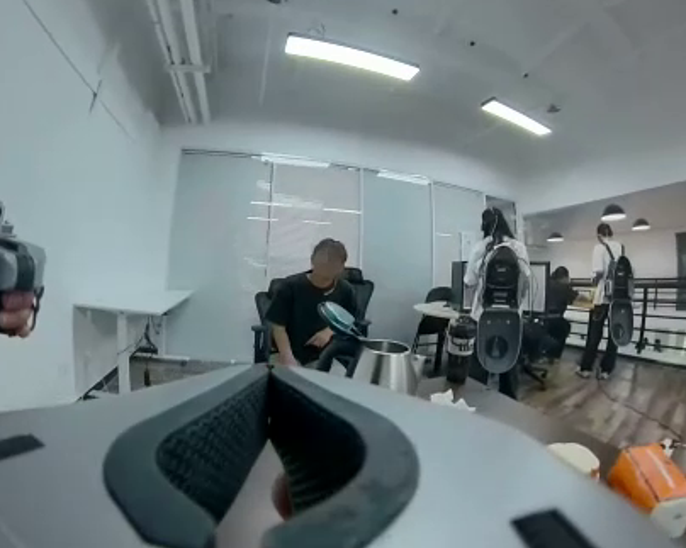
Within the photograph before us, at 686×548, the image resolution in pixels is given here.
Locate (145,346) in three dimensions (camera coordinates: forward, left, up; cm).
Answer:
(220.1, 205.4, -85.8)

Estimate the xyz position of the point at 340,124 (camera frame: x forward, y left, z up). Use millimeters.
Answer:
(3006, -41, 1896)

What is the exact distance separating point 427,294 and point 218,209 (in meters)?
2.689

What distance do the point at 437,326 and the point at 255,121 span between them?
130.19 inches

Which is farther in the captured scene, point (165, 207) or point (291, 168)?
point (291, 168)

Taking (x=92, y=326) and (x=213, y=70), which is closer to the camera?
(x=92, y=326)

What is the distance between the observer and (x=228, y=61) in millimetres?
2221

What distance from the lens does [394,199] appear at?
10.902 ft

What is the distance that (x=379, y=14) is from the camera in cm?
196.6

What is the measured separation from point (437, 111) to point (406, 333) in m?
3.291

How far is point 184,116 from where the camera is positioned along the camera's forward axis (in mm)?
2267

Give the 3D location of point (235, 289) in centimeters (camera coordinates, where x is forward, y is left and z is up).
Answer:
(262.1, 115.4, -18.4)

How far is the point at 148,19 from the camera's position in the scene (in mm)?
1165

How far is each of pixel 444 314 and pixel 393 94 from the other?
115.22 inches

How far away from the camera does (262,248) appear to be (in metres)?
2.721

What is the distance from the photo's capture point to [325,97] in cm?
290.3

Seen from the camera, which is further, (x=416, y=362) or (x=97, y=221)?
(x=97, y=221)

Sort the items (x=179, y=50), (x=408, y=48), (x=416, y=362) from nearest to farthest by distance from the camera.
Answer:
(x=416, y=362), (x=179, y=50), (x=408, y=48)

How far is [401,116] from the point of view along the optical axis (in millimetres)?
3331

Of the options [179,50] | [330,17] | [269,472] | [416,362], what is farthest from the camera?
[330,17]

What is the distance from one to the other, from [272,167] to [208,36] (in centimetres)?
155.6

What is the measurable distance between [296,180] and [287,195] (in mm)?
218

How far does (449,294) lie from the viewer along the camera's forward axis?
3.204 metres
